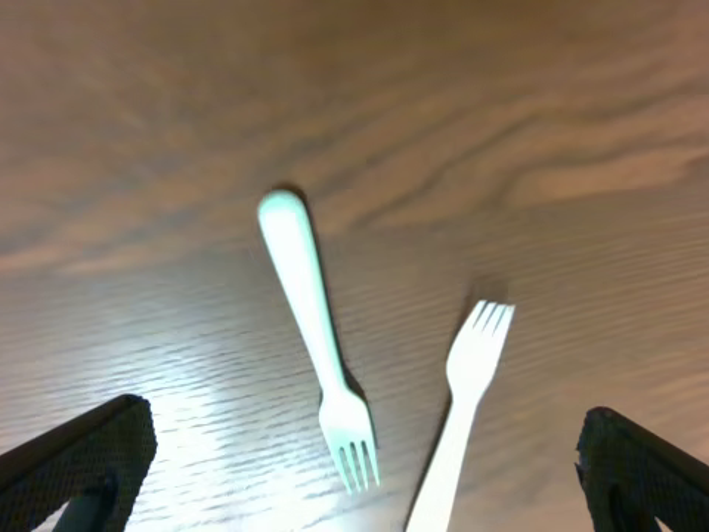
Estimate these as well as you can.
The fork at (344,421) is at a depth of 254 mm.
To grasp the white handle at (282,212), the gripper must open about 19 mm.
